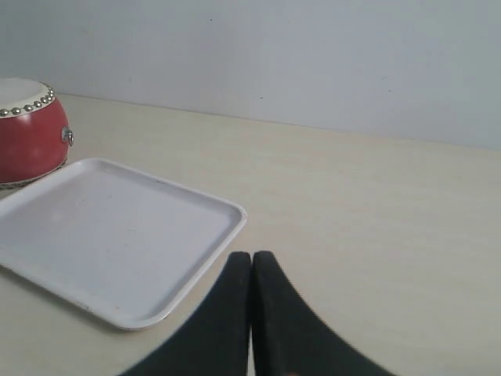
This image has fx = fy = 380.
Report the 3D vector pointing from the gripper's fingertips to the drum. Axes: x right, y down, z forward. Units: mm.

[-249, -80, 331]

